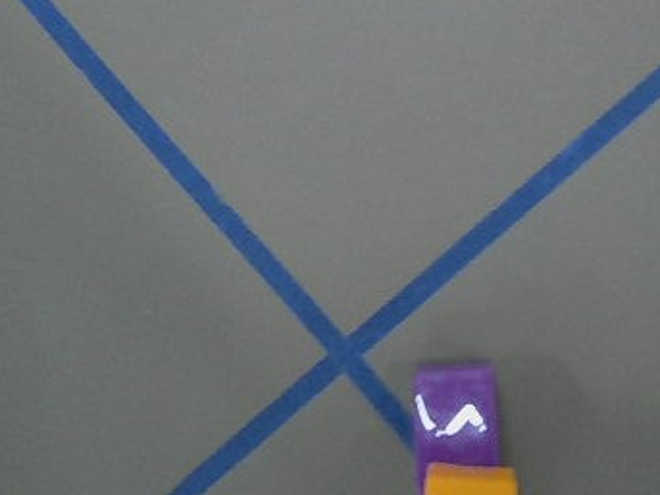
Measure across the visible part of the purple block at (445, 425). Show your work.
Actual span ≈ 3.5 cm
Opposite edges: (413, 428), (498, 421)
Span in the image = √((498 − 413)² + (428 − 421)²) = 85 px
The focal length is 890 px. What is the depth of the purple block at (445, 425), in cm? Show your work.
Depth = focal length × actual span ÷ span in the image = 890 × 3.5 ÷ 85 = 36.6 cm
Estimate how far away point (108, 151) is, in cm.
40.0
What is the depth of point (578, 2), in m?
0.388
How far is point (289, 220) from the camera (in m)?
0.394
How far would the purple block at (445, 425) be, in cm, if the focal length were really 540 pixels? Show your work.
Depth = focal length × actual span ÷ span in the image = 540 × 3.5 ÷ 85 = 22.2 cm
